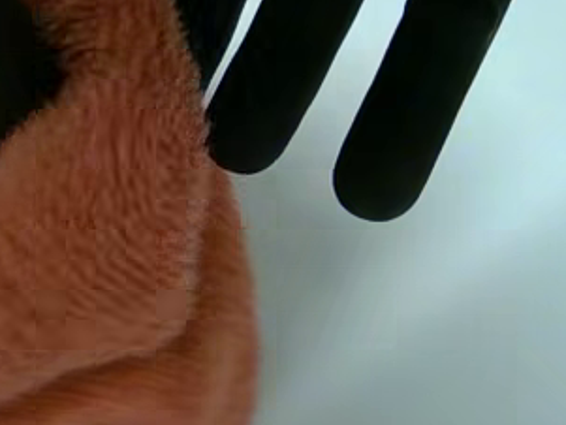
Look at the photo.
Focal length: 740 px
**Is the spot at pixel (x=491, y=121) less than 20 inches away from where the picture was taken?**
Yes

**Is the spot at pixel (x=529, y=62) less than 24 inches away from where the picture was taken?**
Yes

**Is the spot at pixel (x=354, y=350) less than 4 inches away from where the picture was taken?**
No

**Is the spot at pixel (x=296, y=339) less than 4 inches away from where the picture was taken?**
No

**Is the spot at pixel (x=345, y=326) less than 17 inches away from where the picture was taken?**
Yes

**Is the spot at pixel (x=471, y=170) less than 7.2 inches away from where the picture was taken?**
No

